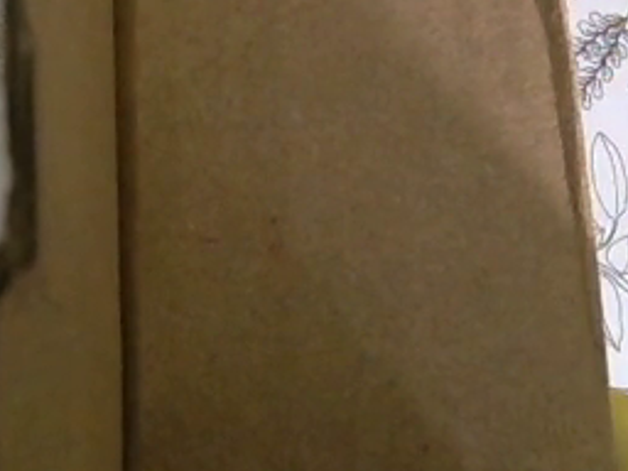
What's the camera's distance to the spot at 214,408? (in centimeters)
It's roughly 7 cm from the lens.
Say whether the spot at 543,342 is located less than 16 cm from the camera that shot this. Write 1 for yes and 0 for no.
1
What's the camera's distance to the spot at 114,288? (in centimeters)
7 cm or so.
The spot at 187,455 from the spot at 570,295, distance? (in centimeters)
About 3 cm apart.
Could you estimate how far the spot at 187,455 is from the camera? (in centimeters)
Its depth is about 7 cm.
i need the depth for the spot at 570,295
(in centimeters)
The camera is 7 cm from the spot at 570,295.
Please verify whether the lens is less than 10 cm from the spot at 496,364. Write 1 for yes and 0 for no.
1
Tell me the distance from the camera to the spot at 432,322. (in centimeters)
That's 7 cm.
